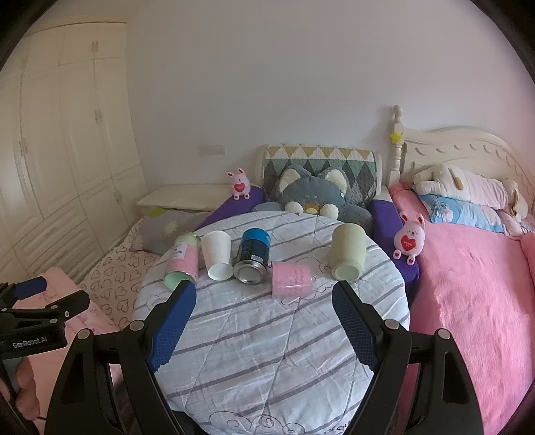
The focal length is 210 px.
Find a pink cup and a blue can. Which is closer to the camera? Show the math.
Pink cup: at (292, 280), depth: about 32.7 cm
Blue can: at (253, 253), depth: about 38.1 cm
Depths: 32.7 < 38.1
Closer to the camera: pink cup
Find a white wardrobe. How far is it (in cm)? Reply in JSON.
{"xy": [97, 169], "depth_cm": 133.1}
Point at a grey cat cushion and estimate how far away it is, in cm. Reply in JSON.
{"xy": [298, 192], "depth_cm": 102.6}
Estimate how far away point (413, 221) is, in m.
0.551
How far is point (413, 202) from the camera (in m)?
0.898
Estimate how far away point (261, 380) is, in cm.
22.5
